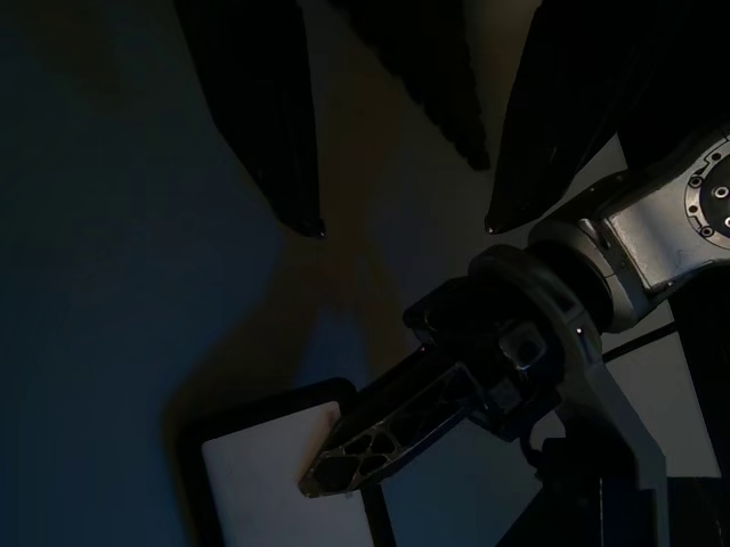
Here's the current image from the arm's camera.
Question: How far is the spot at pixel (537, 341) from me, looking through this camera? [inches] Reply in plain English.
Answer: I'd say 5.9 in.

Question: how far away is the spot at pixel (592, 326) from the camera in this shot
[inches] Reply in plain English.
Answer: It's 6.1 in away.

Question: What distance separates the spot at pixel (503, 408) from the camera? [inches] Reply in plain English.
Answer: Approximately 5.9 in.

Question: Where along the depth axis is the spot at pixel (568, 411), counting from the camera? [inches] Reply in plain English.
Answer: It's roughly 6.5 in from the lens.

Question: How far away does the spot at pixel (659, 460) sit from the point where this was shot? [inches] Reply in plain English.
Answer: I'd estimate 6.1 in.

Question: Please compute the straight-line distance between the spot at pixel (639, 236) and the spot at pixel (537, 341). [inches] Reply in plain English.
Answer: Roughly 2.4 in in a straight line.

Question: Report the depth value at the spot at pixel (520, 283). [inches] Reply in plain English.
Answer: The camera is 6.2 in from the spot at pixel (520, 283).

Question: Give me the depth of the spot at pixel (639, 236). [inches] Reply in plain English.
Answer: That's 6.6 in.

